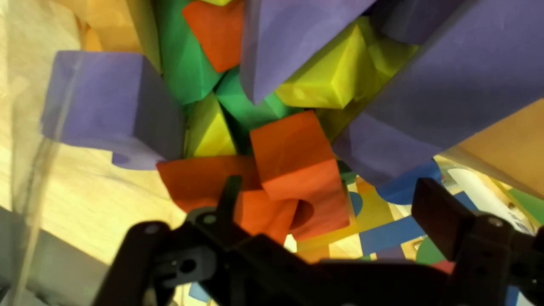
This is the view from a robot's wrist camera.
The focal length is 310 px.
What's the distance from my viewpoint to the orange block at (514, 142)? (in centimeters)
13.3 cm.
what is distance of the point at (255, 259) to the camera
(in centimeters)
8.5 cm.
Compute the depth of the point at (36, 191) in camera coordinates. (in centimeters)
30.2 cm.
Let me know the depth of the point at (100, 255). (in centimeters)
35.4 cm.
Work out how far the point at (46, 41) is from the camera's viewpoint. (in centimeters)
22.8 cm.
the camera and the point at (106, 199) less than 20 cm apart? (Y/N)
N.
